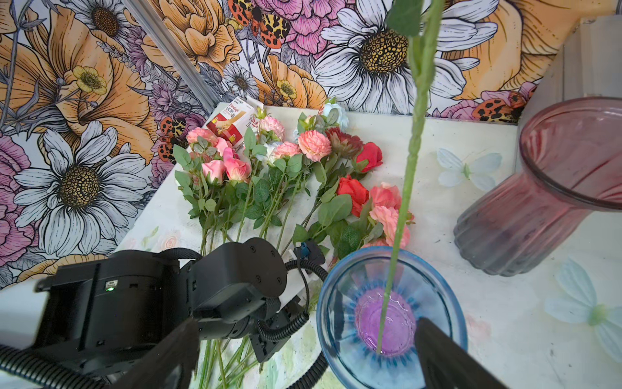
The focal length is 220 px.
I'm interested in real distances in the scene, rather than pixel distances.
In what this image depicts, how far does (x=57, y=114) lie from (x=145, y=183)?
234 mm

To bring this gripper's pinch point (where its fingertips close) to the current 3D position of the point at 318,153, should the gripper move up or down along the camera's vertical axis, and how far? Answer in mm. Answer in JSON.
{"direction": "up", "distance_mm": 144}

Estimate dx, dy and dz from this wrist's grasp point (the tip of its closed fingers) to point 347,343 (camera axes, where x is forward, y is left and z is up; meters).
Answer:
(0.071, -0.032, -0.049)

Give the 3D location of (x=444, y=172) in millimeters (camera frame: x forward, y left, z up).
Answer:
(421, -271, 56)

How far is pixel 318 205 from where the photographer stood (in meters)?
0.460

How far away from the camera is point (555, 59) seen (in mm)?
334

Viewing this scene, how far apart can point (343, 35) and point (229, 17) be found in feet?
0.919

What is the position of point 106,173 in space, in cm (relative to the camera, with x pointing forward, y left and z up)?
(59.3, 54.5, 7.7)

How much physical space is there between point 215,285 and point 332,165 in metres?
0.339

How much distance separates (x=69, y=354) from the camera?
0.137 metres

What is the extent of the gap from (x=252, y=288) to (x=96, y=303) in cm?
10.9

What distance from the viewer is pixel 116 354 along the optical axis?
0.491 feet

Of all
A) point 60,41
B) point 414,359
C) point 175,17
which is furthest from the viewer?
point 175,17

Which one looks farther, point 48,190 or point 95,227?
point 95,227

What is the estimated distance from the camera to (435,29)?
9.1 cm

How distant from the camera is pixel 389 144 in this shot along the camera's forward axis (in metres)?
0.491

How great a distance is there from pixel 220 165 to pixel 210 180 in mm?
41

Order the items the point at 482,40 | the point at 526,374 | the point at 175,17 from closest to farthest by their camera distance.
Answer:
the point at 526,374
the point at 482,40
the point at 175,17

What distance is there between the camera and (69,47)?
1.619ft

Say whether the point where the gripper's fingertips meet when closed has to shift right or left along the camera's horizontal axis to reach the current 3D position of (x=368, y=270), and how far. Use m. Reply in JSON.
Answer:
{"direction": "right", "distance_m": 0.052}

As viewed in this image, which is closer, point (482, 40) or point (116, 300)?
point (116, 300)

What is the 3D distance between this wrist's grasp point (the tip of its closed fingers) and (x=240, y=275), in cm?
9.2

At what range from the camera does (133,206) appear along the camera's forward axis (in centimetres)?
66.6

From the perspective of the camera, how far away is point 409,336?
0.159 meters

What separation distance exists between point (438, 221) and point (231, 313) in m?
0.360

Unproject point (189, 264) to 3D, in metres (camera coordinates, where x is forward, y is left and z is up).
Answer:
(0.192, 0.103, -0.050)
